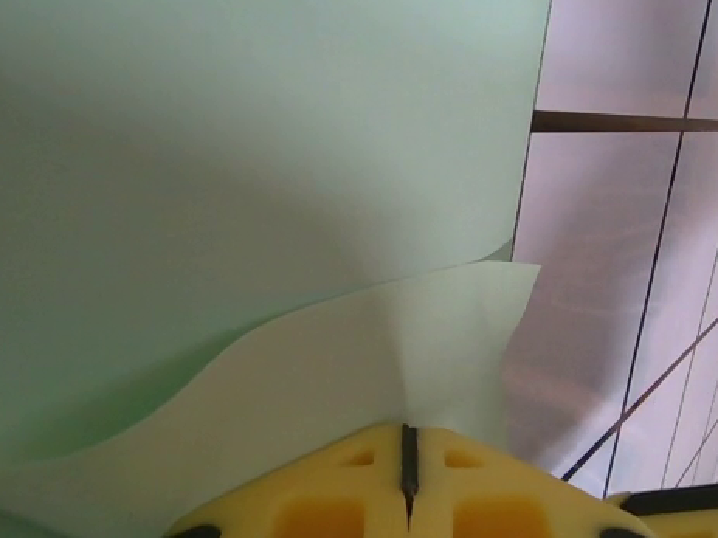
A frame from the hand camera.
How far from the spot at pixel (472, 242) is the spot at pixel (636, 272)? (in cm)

roughly 9.8 centimetres

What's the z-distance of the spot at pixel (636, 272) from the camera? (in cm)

The camera is 17.6 centimetres from the spot at pixel (636, 272).

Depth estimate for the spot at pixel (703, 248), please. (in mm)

The camera is 239 millimetres from the spot at pixel (703, 248).

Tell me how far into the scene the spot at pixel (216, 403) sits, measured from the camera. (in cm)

I'd estimate 7.0 centimetres.

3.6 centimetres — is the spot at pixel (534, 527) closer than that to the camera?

no

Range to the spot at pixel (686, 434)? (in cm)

Depth: 32.5 centimetres.

